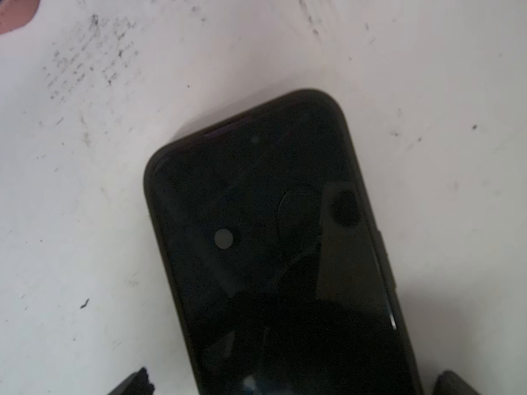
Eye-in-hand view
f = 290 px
Question: Moving the pink case located at <11, 13> the least distance sideways to touch a side border, which border, left or right, would it touch?
Answer: left

Question: Which half of the picture (right or left) would you mask so that the part of the pink case located at <11, 13> stays visible?
Answer: right

